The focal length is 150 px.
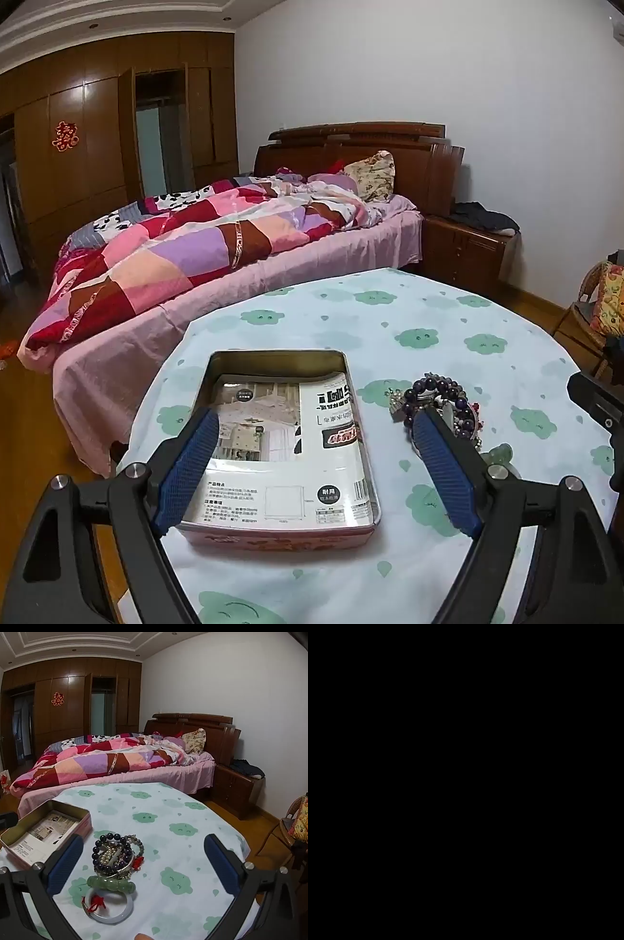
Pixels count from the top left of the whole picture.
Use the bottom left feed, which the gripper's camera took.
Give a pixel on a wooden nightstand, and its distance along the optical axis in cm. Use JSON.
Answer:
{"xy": [234, 788], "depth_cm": 140.5}

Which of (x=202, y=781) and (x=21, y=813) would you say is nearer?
(x=21, y=813)

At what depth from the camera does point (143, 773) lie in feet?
3.813

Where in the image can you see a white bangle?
(109, 907)

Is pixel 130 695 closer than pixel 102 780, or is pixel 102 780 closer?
pixel 102 780

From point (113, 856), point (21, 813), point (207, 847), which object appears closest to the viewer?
point (207, 847)

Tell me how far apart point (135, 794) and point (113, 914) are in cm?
38.0

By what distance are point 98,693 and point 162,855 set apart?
4413mm

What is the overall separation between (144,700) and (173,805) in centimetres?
358.3

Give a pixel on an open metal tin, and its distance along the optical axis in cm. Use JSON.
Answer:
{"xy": [28, 821], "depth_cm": 25.3}

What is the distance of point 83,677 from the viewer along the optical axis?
2.356 m

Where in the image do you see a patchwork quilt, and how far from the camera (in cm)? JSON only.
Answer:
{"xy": [104, 762], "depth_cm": 103.6}

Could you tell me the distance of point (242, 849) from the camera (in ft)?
0.985

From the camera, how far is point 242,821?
4.531 ft

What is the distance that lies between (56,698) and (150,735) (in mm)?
2319

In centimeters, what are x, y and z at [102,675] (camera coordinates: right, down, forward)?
(-112.1, -260.7, 249.1)

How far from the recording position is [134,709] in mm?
3379

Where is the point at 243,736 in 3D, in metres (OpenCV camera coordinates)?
(1.155, -0.635, 1.522)

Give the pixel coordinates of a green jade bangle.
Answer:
[111, 884]

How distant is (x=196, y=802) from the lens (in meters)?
0.460

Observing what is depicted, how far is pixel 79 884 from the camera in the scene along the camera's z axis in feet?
0.599

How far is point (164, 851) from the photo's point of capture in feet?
0.926
